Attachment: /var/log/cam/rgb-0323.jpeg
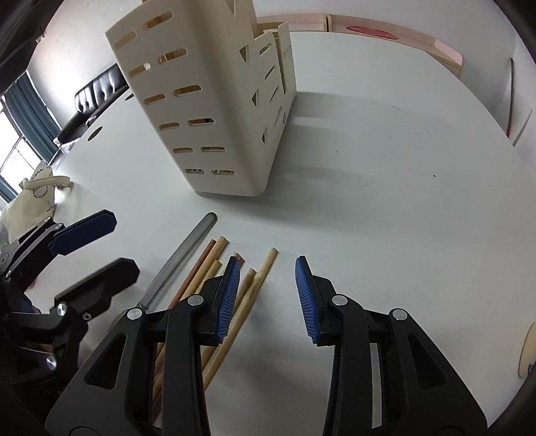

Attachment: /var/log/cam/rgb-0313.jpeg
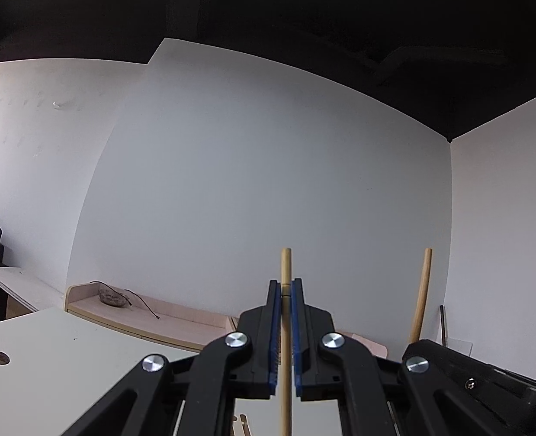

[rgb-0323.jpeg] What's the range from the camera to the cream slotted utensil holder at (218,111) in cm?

~10.8cm

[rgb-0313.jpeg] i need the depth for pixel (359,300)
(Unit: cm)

~152.4cm

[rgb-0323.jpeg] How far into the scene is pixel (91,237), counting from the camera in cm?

~10.9cm

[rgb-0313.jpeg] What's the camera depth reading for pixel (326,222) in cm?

~157.9cm

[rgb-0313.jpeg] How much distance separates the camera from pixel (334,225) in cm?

~158.5cm

